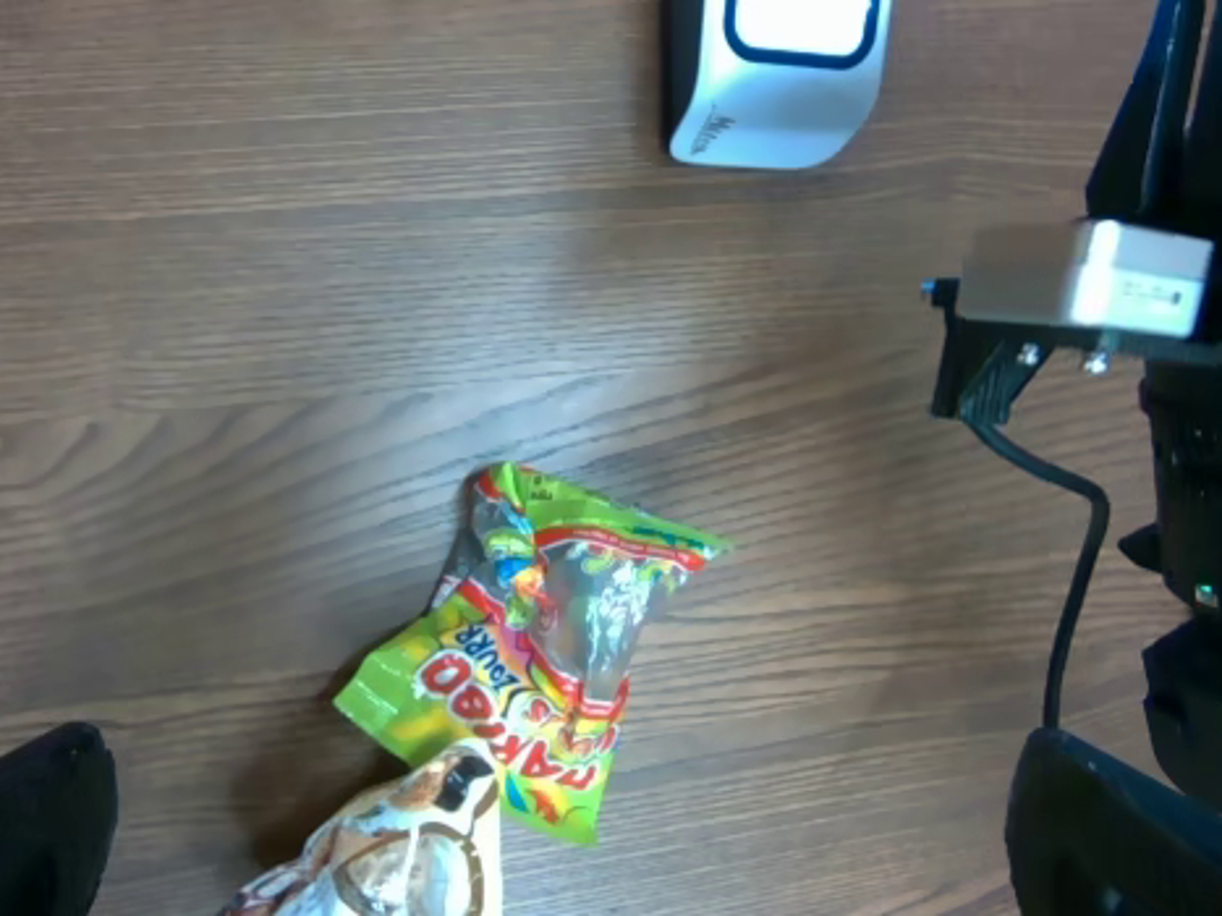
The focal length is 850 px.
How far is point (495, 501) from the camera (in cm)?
38.2
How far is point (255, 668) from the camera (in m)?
0.385
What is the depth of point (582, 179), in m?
0.425
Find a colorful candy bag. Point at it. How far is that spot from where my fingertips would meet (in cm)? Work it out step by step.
Where the fingertips would meet: pixel (543, 774), depth ≈ 9.5 cm
Colorful candy bag: pixel (503, 671), depth ≈ 36.8 cm
Forward = object depth - fingertip depth = 36.8 - 9.5 = 27.3 cm
Right of the fingertips ≈ -2.0 cm
Down from the fingertips ≈ 5.2 cm
Straight-line distance = √(forward² + right² + down²) = √(27.3² + (-2.0)² + 5.2²) = 27.9 cm
